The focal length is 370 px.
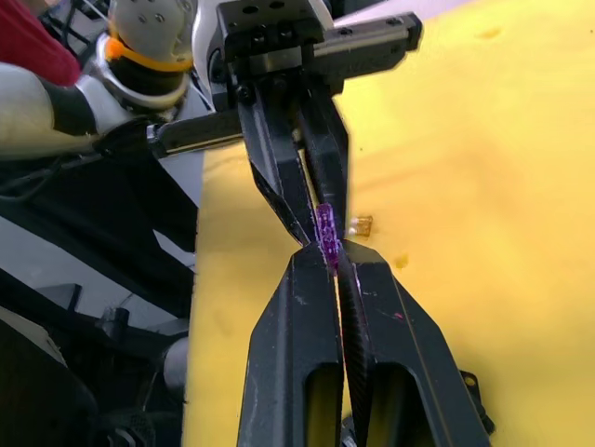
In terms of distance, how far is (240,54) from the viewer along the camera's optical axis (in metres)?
0.130

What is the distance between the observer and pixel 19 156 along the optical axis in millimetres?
265

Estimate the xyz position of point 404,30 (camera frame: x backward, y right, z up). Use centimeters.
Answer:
(-13.8, 4.1, 7.5)

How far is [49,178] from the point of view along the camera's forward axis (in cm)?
29.1

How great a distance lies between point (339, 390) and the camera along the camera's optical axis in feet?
0.202

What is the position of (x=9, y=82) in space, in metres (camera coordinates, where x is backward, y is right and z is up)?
(-0.243, -0.197, 0.096)

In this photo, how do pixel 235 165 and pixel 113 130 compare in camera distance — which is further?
pixel 235 165

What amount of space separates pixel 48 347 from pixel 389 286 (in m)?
0.270

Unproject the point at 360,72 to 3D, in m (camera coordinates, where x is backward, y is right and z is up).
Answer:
(-0.147, 0.025, 0.062)

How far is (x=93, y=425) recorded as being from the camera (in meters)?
0.260

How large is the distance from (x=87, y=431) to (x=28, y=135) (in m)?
0.215

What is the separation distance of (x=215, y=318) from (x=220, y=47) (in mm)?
223

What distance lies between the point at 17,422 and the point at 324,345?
24.3cm

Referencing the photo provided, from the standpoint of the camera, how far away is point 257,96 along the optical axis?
13.6 cm

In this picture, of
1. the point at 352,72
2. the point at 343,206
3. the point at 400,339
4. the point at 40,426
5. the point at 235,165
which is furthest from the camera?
the point at 235,165

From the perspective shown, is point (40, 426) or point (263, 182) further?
point (40, 426)

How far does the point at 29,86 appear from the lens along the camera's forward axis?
252 mm

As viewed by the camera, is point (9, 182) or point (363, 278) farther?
point (9, 182)

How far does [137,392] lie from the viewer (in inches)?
14.19

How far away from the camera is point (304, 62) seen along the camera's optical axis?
5.36 inches

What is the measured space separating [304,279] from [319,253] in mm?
12

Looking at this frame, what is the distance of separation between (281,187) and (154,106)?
22.0 cm

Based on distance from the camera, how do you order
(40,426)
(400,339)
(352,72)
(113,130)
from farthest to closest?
(113,130), (40,426), (352,72), (400,339)
